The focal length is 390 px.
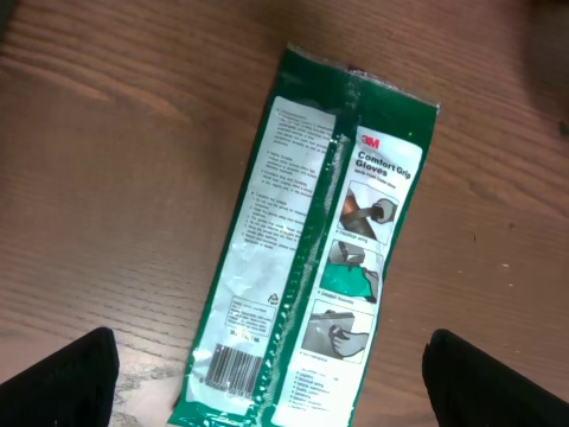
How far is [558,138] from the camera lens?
35.9 centimetres

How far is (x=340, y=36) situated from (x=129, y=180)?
20.8 cm

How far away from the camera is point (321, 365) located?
292 millimetres

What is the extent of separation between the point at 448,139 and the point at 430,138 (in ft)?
0.076

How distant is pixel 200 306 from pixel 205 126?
5.50 inches

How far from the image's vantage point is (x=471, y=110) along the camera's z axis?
0.343 metres

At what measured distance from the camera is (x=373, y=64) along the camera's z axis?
0.327 m

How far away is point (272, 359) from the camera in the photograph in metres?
0.286

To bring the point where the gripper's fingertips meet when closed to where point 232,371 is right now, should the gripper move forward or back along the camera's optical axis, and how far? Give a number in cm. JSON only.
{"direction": "forward", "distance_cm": 18.7}

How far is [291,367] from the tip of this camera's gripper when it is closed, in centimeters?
20.9

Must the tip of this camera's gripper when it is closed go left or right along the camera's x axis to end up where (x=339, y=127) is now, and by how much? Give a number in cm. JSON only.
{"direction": "right", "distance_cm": 4.8}

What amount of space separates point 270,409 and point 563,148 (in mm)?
344

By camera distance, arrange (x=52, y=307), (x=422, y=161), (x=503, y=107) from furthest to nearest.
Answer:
(x=503, y=107) → (x=422, y=161) → (x=52, y=307)

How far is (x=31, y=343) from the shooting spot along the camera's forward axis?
270 mm

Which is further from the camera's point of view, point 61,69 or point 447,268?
point 447,268

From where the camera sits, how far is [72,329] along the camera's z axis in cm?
27.5

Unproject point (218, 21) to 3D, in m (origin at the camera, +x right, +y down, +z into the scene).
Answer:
(-0.053, -0.152, 0.303)

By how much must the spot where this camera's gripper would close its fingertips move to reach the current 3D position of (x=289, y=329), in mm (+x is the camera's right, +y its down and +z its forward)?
(8, 53, 194)

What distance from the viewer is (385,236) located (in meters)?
0.307

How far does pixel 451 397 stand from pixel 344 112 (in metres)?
0.255

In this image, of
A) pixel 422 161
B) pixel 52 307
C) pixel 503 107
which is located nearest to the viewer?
pixel 52 307

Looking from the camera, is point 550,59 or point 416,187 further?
point 550,59

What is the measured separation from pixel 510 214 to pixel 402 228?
0.341ft

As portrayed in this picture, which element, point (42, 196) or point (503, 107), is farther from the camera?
point (503, 107)

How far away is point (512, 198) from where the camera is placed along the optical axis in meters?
0.348

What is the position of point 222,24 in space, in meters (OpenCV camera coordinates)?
(-0.050, -0.151, 0.304)

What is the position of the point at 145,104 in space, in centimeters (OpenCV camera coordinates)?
(-10.7, -8.3, 29.0)
